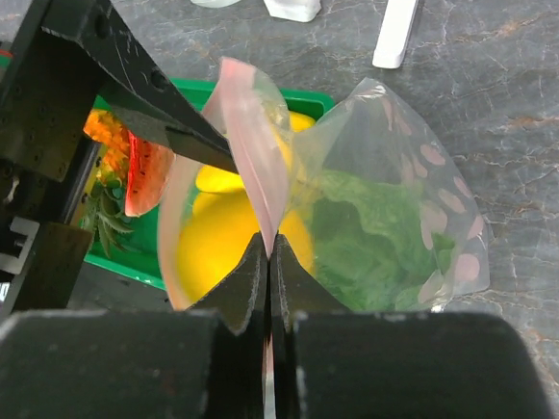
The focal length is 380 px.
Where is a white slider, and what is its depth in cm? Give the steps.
Position in the image: (389, 53)
Edges: (386, 7), (413, 14)
Size in the image = √((413 - 386)² + (14 - 7)²) = 28 px
Real size ≈ 3.0 cm
Distance from the camera = focal length × real size / size in the image = 380 × 3.0 / 28 = 40.7 cm
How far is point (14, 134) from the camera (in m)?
0.12
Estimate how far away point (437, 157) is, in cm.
39.1
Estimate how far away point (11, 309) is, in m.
0.14
